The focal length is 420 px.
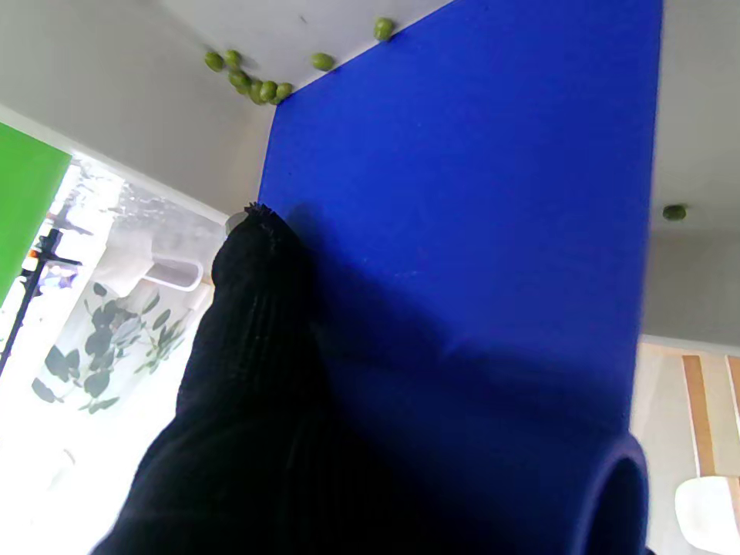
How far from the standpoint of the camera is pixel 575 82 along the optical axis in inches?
2.52

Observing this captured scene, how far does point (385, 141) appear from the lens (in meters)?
0.095

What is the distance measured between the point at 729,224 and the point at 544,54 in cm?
11.5

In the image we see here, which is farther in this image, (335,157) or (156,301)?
(156,301)

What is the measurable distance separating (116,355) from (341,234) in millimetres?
1070

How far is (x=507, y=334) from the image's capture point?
6.4 centimetres

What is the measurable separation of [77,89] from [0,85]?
0.056 ft

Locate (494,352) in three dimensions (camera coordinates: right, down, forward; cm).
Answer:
(1.9, 1.2, 6.4)

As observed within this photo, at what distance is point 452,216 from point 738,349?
132 mm

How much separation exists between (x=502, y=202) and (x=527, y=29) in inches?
1.25

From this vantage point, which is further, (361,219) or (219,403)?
(361,219)

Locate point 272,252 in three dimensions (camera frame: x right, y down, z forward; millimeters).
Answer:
(-21, -5, 92)

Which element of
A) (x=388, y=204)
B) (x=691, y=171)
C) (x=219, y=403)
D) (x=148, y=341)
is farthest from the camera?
(x=148, y=341)

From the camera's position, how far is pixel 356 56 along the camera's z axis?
0.375ft

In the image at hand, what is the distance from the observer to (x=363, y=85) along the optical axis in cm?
10.8

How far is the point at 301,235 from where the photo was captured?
111 mm

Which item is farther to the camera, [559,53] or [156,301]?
[156,301]

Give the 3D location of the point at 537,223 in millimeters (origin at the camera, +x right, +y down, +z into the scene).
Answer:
(26, -8, 64)

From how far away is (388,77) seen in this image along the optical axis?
10.0cm

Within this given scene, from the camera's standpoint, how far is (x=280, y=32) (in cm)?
11.4

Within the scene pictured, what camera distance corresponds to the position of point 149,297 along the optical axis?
102.0 centimetres

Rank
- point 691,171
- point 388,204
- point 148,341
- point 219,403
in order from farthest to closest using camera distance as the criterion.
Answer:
1. point 148,341
2. point 691,171
3. point 388,204
4. point 219,403

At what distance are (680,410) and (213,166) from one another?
1.226 ft
